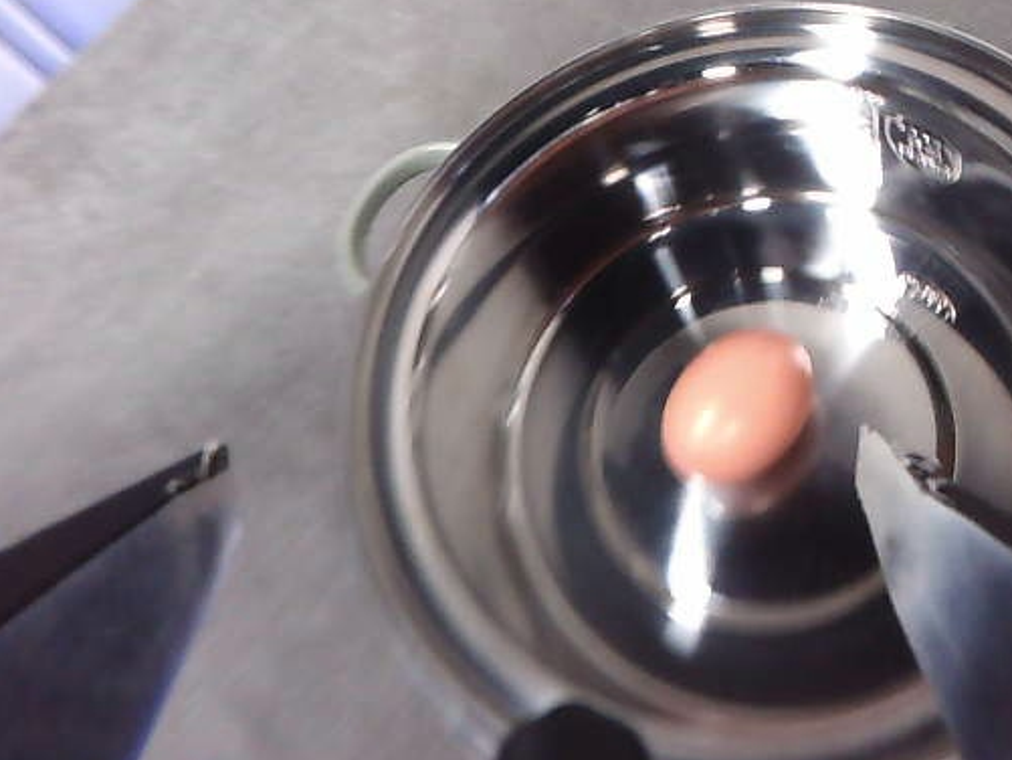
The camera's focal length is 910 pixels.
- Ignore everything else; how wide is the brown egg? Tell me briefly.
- About 2 in, judging by the image.
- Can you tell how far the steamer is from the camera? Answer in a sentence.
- The steamer sits about 13 in away.
